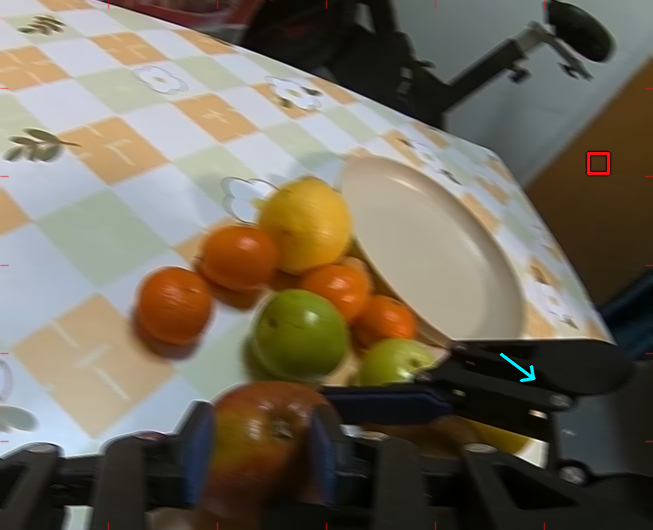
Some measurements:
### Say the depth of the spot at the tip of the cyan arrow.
Depth: 0.192 m.

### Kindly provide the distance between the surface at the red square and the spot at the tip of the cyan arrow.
Close to 0.873 m.

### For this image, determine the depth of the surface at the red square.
Depth: 0.881 m.

